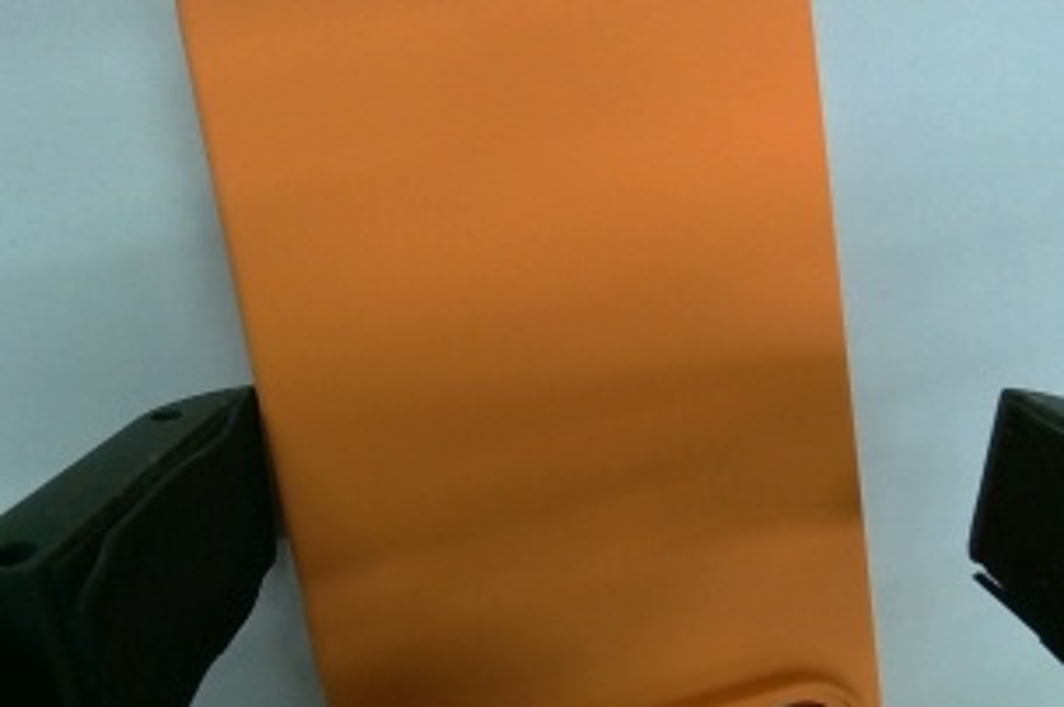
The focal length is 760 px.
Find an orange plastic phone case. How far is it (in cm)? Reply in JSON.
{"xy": [519, 173], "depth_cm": 9.1}
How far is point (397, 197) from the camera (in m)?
0.088
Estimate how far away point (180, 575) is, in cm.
7.0
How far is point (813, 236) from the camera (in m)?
0.101
